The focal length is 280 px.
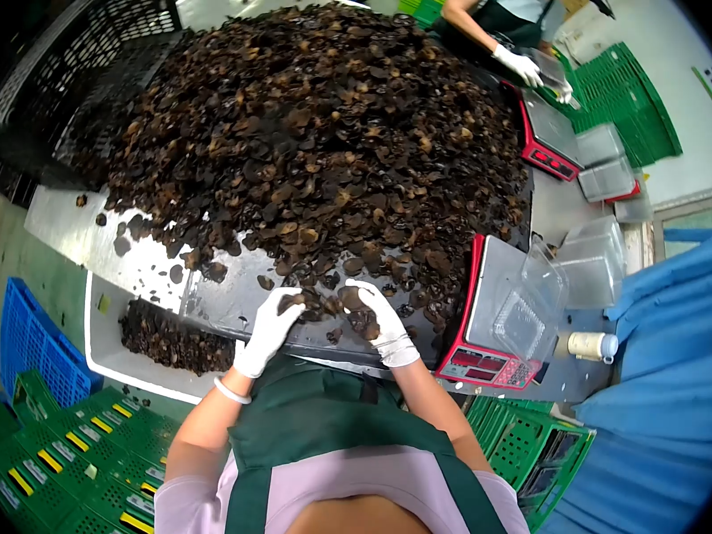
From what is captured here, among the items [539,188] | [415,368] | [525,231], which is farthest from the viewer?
[539,188]

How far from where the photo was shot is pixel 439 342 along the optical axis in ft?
1.873

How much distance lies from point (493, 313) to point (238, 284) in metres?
0.499

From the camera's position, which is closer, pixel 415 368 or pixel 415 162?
pixel 415 368

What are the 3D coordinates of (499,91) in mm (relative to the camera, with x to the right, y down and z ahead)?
(520, -639, 745)

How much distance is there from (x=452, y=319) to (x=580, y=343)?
0.540 m

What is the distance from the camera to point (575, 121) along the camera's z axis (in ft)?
3.302

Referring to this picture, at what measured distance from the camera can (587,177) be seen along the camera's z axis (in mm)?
786

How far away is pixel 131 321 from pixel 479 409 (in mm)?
1325

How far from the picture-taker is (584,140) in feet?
2.428

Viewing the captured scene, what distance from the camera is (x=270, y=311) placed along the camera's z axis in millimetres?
437

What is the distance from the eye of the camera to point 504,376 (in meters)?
0.543

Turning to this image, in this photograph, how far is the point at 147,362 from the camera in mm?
738

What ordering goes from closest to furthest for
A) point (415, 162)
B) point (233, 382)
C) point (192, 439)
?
1. point (192, 439)
2. point (233, 382)
3. point (415, 162)

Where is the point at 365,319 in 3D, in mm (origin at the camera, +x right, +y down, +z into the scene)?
(15, 86, 445)

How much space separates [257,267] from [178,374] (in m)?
0.613

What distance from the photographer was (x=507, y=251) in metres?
0.512

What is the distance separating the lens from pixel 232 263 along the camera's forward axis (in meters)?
0.493

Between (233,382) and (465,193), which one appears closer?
(233,382)

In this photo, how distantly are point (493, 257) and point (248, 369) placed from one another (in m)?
0.494

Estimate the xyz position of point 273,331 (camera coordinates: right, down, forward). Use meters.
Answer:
(-0.134, 0.106, 0.425)

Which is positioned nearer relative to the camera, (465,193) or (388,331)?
(388,331)

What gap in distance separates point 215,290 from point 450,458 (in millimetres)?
473
